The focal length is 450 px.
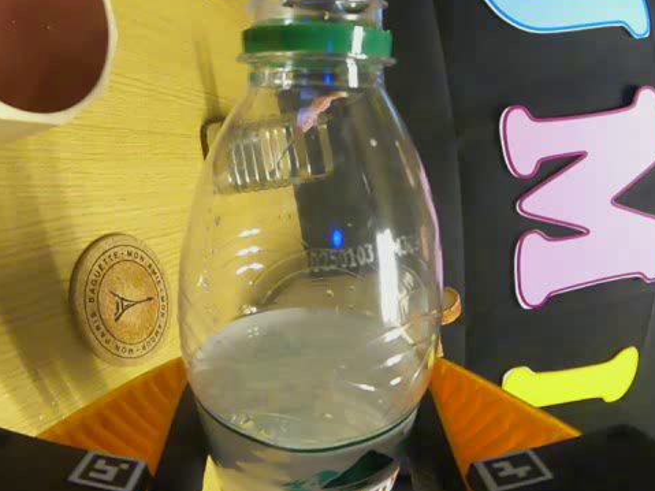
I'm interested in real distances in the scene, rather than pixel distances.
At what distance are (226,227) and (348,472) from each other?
0.08 metres

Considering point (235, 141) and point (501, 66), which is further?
point (501, 66)

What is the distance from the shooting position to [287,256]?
8.9 centimetres

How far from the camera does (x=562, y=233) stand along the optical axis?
25.11 inches

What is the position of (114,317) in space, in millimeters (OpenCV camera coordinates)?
(-134, 58, 261)

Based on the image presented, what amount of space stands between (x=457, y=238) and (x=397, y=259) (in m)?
0.61

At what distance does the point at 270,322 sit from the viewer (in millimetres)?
93

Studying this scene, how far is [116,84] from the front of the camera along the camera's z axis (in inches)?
11.92

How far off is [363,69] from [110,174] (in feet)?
0.86

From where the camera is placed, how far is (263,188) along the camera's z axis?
3.39 inches

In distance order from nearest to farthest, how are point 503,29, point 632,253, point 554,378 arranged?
1. point 503,29
2. point 632,253
3. point 554,378

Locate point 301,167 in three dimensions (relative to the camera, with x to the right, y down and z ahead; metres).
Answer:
(-0.005, -0.017, 0.085)

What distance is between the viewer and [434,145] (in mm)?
637

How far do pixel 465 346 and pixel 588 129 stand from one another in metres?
0.45

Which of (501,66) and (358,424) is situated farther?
(501,66)

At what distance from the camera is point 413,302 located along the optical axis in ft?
0.32

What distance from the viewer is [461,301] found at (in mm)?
709

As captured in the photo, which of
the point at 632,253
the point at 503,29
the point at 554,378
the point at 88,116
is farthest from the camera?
the point at 554,378

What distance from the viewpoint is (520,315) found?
696mm

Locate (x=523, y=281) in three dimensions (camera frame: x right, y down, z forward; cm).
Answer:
(31.2, 7.6, 67.6)

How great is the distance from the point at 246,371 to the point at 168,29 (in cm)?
41.6

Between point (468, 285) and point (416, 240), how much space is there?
0.64 meters

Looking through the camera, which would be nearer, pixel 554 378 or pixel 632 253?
pixel 632 253
